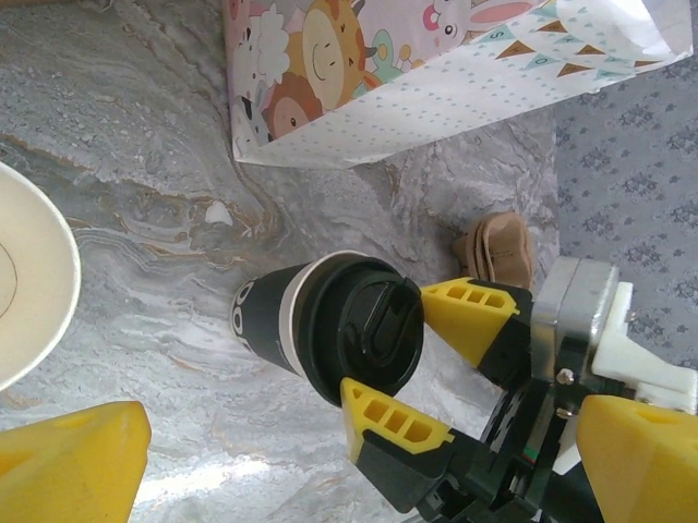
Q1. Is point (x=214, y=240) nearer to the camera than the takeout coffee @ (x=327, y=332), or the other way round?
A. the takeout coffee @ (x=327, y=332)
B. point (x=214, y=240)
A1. A

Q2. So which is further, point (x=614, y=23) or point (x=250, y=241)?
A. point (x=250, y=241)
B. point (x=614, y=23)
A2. A

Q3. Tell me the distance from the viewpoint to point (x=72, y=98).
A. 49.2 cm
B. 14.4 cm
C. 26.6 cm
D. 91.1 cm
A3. C

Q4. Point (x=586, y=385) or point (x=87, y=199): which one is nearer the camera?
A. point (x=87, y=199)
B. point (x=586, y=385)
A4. B

